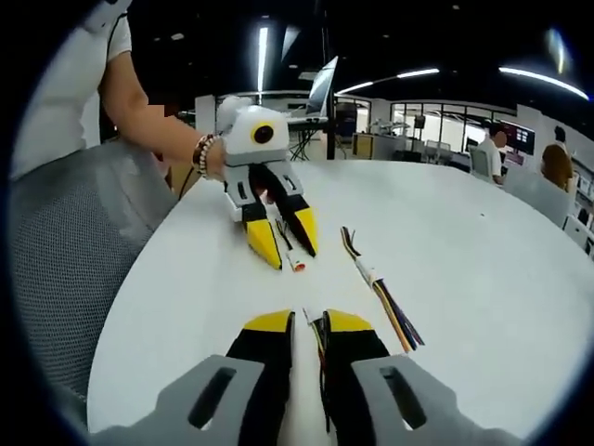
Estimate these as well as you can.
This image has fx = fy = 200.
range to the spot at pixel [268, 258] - 7 in
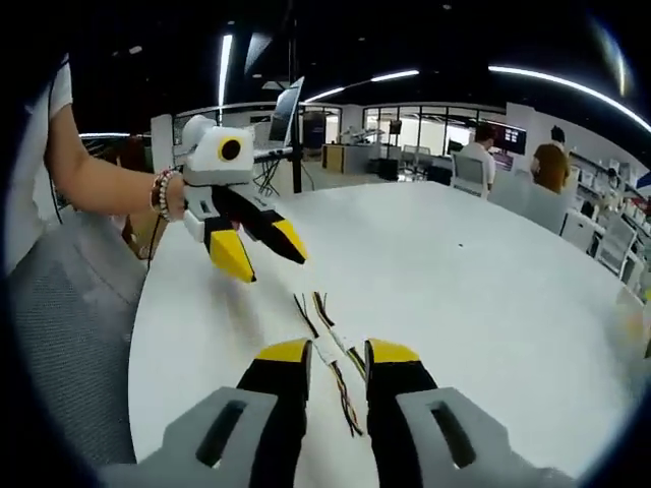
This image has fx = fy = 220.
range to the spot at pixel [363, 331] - 9 in
